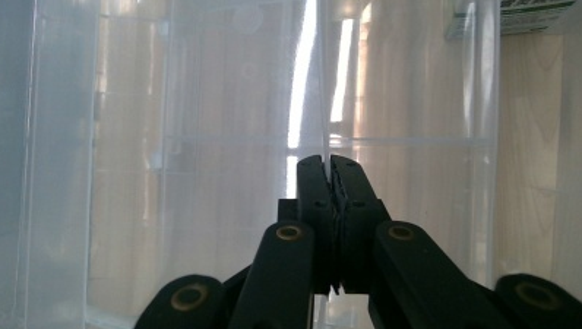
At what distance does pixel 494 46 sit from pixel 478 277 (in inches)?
7.37

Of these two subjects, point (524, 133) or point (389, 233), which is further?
point (524, 133)

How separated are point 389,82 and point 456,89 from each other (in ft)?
0.181

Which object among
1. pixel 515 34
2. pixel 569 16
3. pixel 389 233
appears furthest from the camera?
pixel 515 34

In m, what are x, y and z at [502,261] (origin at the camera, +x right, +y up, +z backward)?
(0.171, -0.078, -0.255)

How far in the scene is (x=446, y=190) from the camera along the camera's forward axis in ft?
0.873

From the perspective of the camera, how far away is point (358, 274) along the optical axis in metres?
0.081

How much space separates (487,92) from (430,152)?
0.210 ft

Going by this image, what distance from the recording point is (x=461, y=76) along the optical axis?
26.2 cm

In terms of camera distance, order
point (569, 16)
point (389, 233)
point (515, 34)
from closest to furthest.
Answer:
point (389, 233)
point (569, 16)
point (515, 34)

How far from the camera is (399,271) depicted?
61 millimetres

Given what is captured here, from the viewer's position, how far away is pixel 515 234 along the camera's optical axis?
0.826 feet

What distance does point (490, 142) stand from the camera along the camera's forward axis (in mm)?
253

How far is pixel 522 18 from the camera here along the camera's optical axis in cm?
22.7

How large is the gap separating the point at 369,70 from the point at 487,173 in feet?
0.429

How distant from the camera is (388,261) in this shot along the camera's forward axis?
2.62 inches

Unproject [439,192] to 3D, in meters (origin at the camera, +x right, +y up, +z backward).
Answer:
(0.125, -0.024, -0.267)

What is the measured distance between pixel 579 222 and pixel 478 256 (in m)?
0.075

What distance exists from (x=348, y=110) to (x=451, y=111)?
8.5 centimetres

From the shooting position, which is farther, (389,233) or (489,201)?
(489,201)

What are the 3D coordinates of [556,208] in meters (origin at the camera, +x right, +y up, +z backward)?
(0.206, -0.034, -0.243)

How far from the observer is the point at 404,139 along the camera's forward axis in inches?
10.81

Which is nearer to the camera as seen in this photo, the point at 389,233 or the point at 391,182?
the point at 389,233
